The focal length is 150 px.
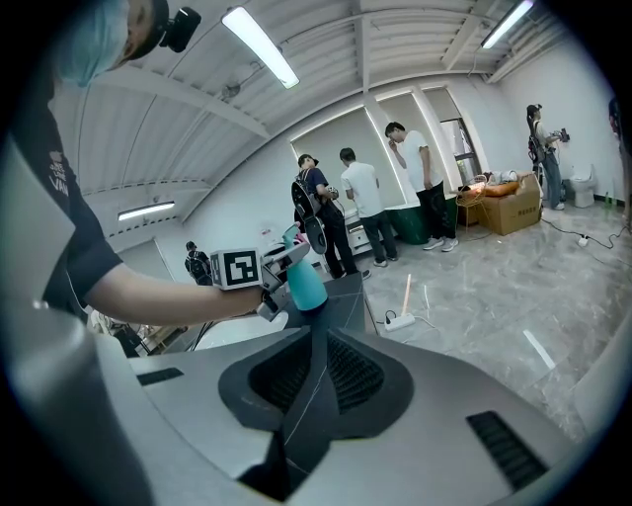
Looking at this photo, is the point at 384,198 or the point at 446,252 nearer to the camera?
the point at 446,252

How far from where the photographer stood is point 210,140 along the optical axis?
6.017 ft

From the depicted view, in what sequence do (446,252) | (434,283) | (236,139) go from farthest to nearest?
(236,139)
(446,252)
(434,283)

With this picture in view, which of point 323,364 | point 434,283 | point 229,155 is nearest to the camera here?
point 323,364

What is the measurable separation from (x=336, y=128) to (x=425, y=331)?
331.7cm

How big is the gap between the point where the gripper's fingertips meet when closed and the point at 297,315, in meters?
0.286

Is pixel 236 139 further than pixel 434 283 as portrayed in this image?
Yes

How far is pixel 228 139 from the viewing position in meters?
2.061

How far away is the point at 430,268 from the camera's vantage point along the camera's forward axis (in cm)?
145.8

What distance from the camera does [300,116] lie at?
2100 millimetres

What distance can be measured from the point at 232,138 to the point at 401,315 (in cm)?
357.4

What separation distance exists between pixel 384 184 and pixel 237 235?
3464 mm

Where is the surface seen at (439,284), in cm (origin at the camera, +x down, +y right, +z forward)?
(29.7, 117.6, 118.3)

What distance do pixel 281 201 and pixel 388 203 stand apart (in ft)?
6.943

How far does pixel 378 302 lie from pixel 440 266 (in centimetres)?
84.3

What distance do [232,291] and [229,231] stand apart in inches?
151.70

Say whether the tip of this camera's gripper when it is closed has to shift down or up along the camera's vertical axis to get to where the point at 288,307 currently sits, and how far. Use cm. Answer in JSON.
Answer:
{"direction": "down", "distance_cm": 10.9}

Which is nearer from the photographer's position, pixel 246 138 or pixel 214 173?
pixel 246 138

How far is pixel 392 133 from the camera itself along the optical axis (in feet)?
4.666

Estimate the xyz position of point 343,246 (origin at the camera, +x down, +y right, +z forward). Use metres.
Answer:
(-0.079, 0.307, 1.760)

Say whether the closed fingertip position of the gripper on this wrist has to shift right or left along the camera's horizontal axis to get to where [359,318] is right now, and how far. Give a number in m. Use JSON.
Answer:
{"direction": "right", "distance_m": 0.087}

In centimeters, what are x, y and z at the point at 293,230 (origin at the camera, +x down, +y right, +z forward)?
(-5.6, -5.9, 36.4)

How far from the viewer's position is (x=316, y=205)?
1560 mm

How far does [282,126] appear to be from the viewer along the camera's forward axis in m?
2.220

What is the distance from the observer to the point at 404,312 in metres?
1.121

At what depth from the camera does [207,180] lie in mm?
2914

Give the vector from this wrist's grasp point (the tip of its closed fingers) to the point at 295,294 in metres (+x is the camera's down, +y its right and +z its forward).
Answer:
(0.046, -0.046, 0.247)
